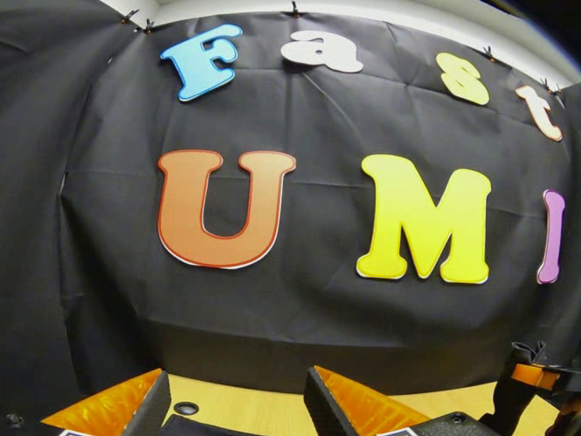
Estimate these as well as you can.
1. How much distance separates the camera from pixel column 229, row 383? A rough figure will do. Answer in a sentence.
The range from the camera to pixel column 229, row 383 is 55cm.
2. how far away is pixel column 383, row 199 from the camera in this shot
A rough figure will do. Answer in a sentence.
From where the picture was taken, pixel column 383, row 199 is about 59cm away.
3. Tell me how far into the scene pixel column 69, row 323 sits, measured from the camera. A rough figure will do. Answer in a sentence.
From where the picture was taken, pixel column 69, row 323 is about 52cm away.
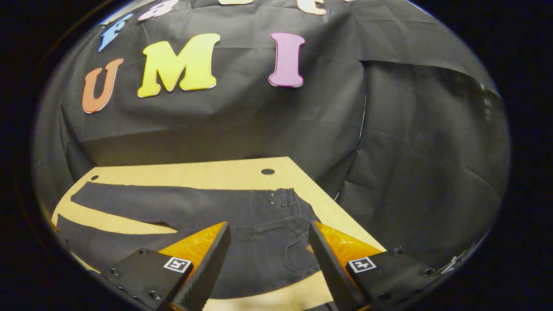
4. How much distance separates the camera from pixel column 157, row 139? A rough figure will do. Answer in a sentence.
The range from the camera to pixel column 157, row 139 is 48cm.
5. how far away is pixel column 339, row 198 from the camera in this shot
A rough figure will do. Answer in a sentence.
From where the picture was taken, pixel column 339, row 198 is about 83cm away.
6. Tell me how far into the scene pixel column 290, row 50 sits, measured from the camera. A rough figure will do. Answer in a sentence.
From where the picture was taken, pixel column 290, row 50 is about 50cm away.
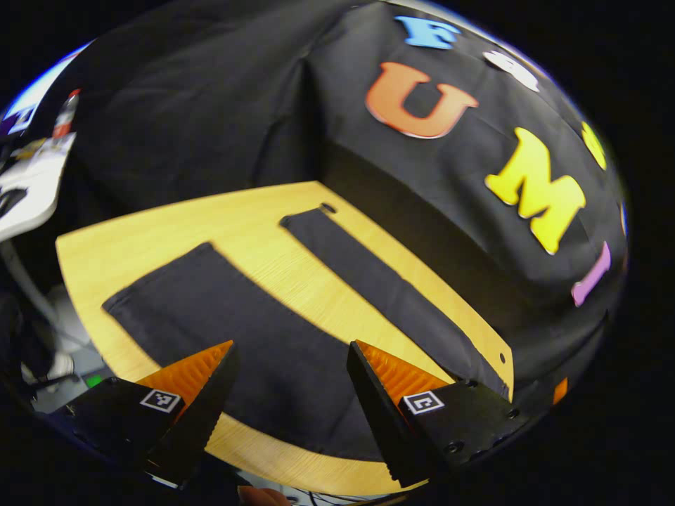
7. How much distance separates the camera from pixel column 311, row 276? A rough figure will do. Answer in a sentence.
The range from the camera to pixel column 311, row 276 is 35cm.
8. how far away is pixel column 364, row 332 from the camera in this shot
A rough figure will do. Answer in a sentence.
From where the picture was taken, pixel column 364, row 332 is about 31cm away.
9. Tell me how far into the scene pixel column 155, row 300 sits, measured from the camera. A rough figure will do. Answer in a sentence.
From where the picture was taken, pixel column 155, row 300 is about 18cm away.
